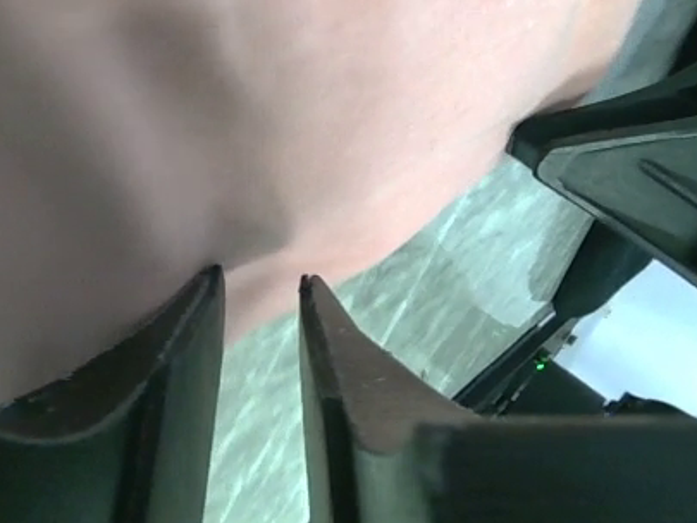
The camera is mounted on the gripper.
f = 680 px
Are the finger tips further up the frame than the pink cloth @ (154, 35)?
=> No.
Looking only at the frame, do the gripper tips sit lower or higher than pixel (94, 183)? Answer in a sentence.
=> In the frame, the gripper tips appear lower than pixel (94, 183).
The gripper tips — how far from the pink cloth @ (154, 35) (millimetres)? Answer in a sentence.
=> The fingertips are 60 mm from the pink cloth.
